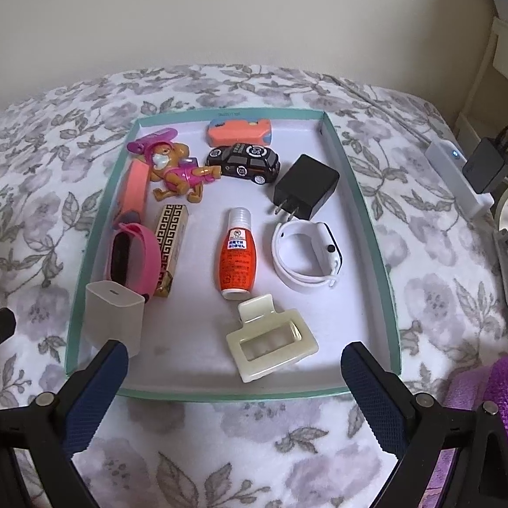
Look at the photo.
Query: To keep a tool well away from the orange bottle seen at (238, 255), on which side of the white smartwatch should it wait, right or left in the image?
Result: right
Query: The orange bottle seen at (238, 255) is not as close as the white smartwatch to which side edge of the photo, right or left?
Result: right
Query: As a diptych made by cutting this image in two, which panel shows the white power strip, left or right?
Result: right
Query: Where would the white power strip land, top or bottom, once the image is given a quarter-turn counterclockwise?
Result: top
